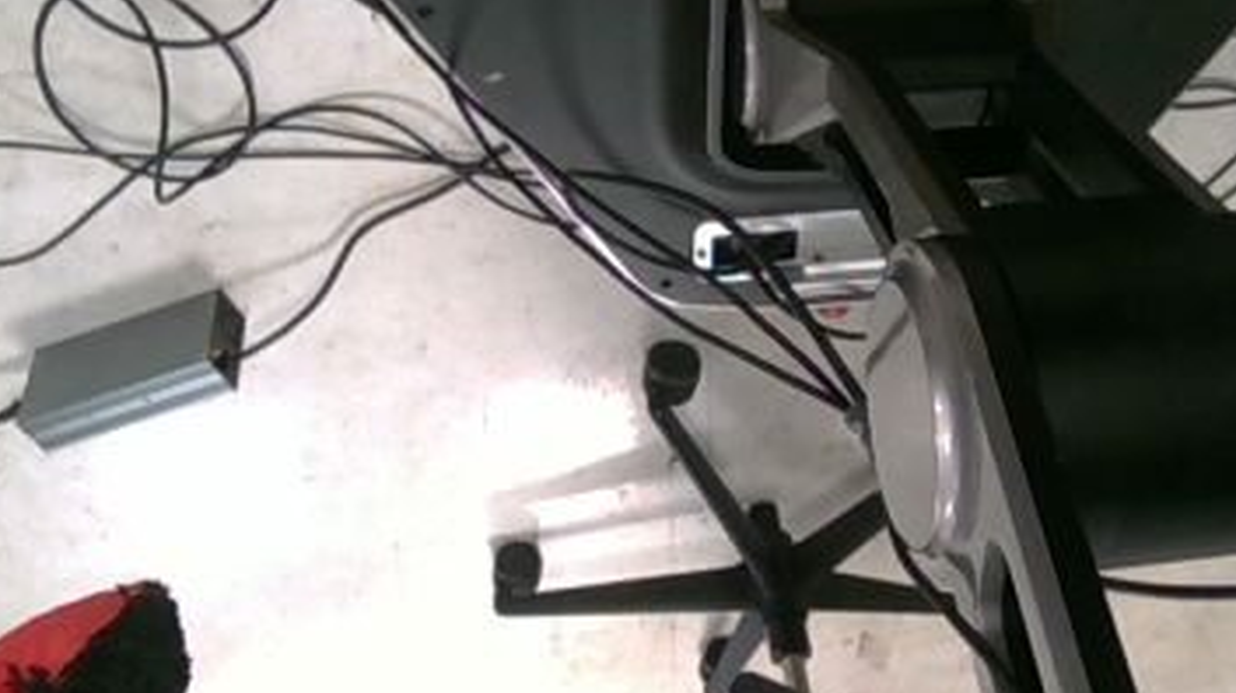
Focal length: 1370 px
Depth check: which is nearer the camera, the black stand at x=782, y=575 or the small grey box? the small grey box
How long is it, the small grey box? 22 cm
